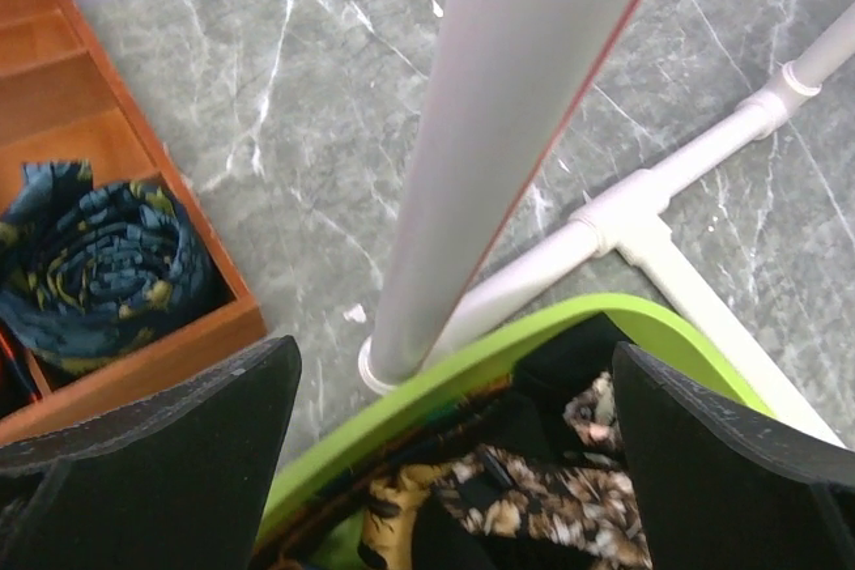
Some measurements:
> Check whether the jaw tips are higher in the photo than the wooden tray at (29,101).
No.
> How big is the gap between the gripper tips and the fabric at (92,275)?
Something like 19.4 cm.
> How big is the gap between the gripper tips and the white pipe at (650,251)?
Something like 24.1 cm.
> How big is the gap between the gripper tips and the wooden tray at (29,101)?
Something like 30.1 cm.
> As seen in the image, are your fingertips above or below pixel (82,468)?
In the image, the fingertips are above pixel (82,468).
